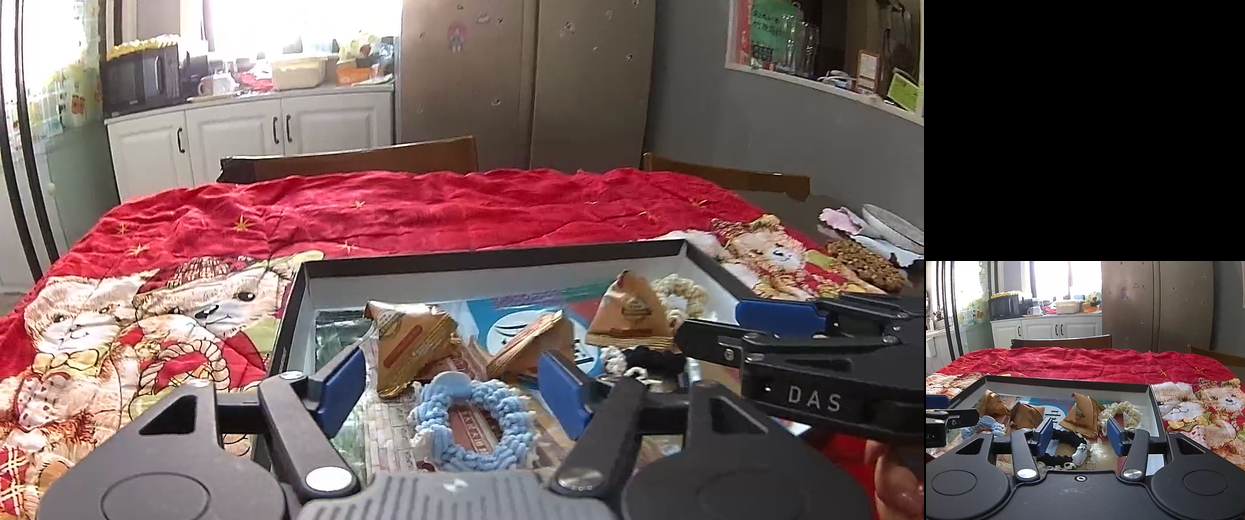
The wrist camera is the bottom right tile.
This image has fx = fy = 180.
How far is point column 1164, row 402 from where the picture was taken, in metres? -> 0.300
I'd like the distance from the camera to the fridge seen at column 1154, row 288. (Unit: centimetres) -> 110.1
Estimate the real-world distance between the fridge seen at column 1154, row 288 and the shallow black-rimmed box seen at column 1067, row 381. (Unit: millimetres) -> 1204
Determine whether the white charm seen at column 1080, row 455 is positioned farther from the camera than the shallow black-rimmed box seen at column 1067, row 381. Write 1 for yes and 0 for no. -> 0
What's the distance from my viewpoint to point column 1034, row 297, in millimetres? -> 2092
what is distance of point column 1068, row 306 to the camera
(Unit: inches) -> 68.8
